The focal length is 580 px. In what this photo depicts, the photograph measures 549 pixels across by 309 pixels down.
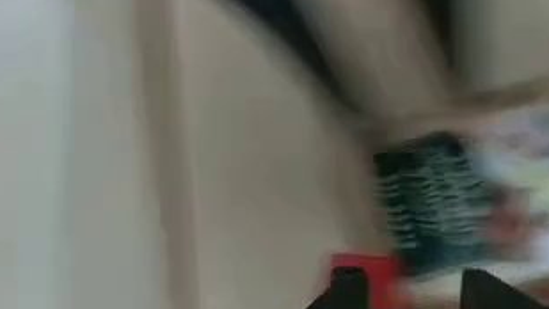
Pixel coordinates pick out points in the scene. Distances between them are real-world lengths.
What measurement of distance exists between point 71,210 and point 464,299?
13.0cm

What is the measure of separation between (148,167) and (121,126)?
0.021 m

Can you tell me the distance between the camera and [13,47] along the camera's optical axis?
9.28 inches

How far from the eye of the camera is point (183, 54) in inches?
8.20

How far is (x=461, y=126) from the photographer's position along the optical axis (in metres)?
0.159

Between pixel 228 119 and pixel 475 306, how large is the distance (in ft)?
0.374

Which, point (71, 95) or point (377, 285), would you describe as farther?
point (71, 95)

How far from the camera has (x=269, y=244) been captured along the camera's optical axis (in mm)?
159

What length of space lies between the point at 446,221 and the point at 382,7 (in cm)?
8.3

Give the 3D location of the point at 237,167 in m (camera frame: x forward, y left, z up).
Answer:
(0.176, 0.010, -0.004)

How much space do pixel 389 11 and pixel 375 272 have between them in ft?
0.303

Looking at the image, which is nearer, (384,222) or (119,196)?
(384,222)

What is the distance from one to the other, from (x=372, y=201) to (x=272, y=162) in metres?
0.033

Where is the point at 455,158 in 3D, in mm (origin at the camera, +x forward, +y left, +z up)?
(153, -50, -1)

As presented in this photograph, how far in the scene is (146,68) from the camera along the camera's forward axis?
210 millimetres

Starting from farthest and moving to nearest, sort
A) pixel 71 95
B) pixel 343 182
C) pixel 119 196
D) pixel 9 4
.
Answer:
pixel 9 4 → pixel 71 95 → pixel 119 196 → pixel 343 182

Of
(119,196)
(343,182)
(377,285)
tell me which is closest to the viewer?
(377,285)

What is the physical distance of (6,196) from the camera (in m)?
0.196

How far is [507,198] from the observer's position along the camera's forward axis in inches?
5.62

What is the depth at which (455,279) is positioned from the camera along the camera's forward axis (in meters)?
0.135

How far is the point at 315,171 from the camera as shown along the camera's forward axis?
0.547 feet

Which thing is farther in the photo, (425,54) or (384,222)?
(425,54)

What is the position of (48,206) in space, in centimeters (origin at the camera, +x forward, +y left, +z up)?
(18.9, 6.8, -1.7)
